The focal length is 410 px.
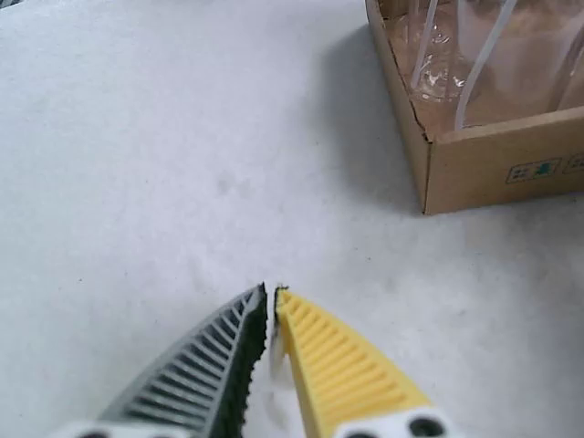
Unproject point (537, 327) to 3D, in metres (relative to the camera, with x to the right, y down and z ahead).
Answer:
(0.092, 0.040, 0.155)

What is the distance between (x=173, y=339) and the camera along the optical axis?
0.617ft

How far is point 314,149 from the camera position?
222 millimetres

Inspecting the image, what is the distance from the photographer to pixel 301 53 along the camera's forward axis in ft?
0.859

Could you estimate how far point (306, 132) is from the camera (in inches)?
9.03

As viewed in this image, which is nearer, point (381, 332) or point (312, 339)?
point (312, 339)

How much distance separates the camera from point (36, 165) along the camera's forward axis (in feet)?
0.886

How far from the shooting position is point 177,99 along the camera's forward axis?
0.882 ft

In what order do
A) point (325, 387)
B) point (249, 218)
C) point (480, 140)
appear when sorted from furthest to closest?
point (249, 218) → point (480, 140) → point (325, 387)

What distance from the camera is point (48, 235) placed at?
0.238 meters

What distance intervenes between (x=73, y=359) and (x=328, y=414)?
159 millimetres

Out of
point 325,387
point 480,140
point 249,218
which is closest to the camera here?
point 325,387

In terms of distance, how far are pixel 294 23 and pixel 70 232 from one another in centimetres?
19.3

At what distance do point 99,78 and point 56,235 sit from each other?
0.130 m

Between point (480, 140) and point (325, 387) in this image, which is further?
point (480, 140)

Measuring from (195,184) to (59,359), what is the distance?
10.9 centimetres

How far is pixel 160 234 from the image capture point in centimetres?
21.9

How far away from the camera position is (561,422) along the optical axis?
13.9 centimetres

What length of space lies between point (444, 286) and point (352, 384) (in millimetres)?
92

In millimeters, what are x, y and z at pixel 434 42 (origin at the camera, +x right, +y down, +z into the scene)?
(81, -102, 235)

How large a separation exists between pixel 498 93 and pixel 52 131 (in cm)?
27.8

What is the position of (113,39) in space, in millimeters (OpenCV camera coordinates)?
(-138, -140, 320)

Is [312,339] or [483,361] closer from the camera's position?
[312,339]
